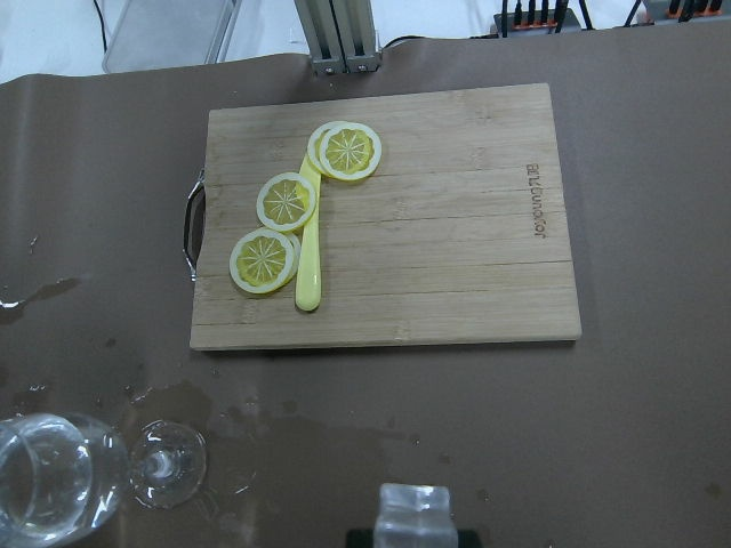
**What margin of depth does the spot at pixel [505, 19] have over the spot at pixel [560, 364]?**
192 millimeters

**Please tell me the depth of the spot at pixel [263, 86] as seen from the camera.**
544 millimeters

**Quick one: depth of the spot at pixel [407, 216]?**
469 millimeters

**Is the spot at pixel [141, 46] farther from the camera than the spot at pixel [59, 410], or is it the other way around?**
the spot at pixel [141, 46]

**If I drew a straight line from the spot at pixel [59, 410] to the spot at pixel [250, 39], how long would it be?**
501 millimeters

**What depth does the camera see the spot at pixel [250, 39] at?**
697 millimeters

